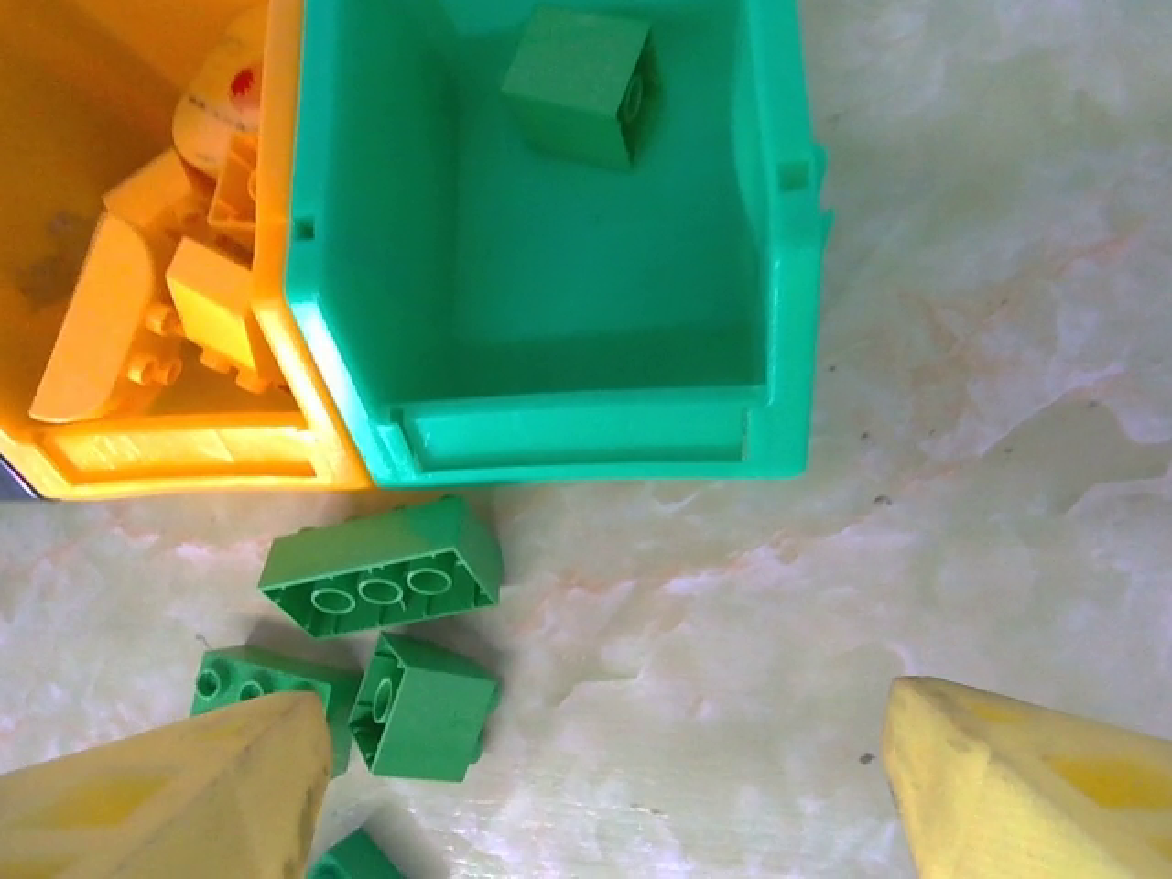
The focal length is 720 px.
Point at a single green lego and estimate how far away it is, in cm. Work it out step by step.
Position in the image: (577, 61)
Edge pixels: (504, 75), (639, 96)
Size in the image = sqrt((639 - 504)^2 + (96 - 75)^2) = 137 px
Actual size: about 4.2 cm
Distance from the camera = focal length * actual size / size in the image = 720 * 4.2 / 137 = 22.1 cm
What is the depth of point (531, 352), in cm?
23.2
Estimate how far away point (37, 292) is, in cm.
22.4
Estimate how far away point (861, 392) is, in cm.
21.2
